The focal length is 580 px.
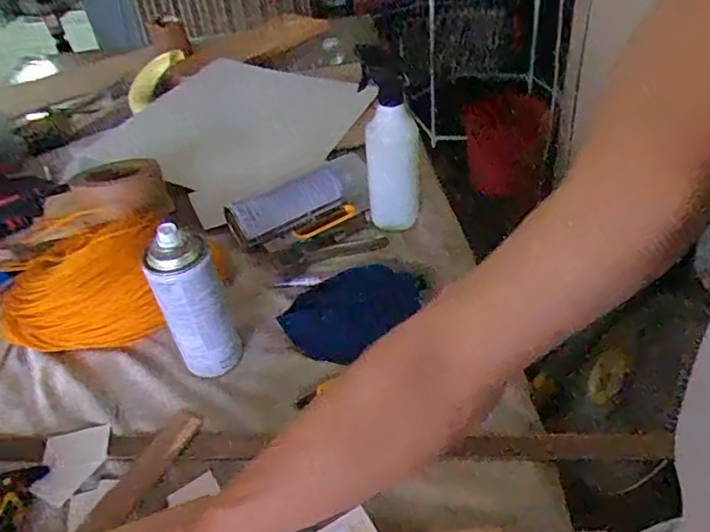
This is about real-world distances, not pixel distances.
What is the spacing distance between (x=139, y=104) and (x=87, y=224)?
50.0cm

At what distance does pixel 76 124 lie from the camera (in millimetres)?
1162

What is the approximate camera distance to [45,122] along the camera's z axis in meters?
1.138

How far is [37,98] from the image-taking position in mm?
1437

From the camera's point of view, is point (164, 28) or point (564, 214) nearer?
point (564, 214)

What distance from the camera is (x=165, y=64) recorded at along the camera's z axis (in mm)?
1128

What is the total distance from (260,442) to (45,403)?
0.792 feet

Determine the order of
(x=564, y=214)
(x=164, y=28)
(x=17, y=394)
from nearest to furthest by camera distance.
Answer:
(x=564, y=214) → (x=17, y=394) → (x=164, y=28)

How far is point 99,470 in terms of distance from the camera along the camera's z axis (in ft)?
1.854

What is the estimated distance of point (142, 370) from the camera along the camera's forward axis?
652 millimetres

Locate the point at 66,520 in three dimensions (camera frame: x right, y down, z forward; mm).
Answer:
(-265, 234, 537)

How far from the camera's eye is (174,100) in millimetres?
1178

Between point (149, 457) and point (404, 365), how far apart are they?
0.346 meters

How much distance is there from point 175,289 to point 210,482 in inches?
7.22

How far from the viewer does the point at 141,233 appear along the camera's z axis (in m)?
0.689

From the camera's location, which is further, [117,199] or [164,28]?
[164,28]

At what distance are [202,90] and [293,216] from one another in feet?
1.839

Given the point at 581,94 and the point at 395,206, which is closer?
the point at 395,206

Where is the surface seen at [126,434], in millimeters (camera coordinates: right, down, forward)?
(-236, 174, 604)

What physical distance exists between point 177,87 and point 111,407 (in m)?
0.786

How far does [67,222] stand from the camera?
0.754 metres

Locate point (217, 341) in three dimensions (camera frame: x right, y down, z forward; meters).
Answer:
(-0.146, 0.081, 0.621)

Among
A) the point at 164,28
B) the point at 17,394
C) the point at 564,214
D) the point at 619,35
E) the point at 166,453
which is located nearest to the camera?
the point at 564,214
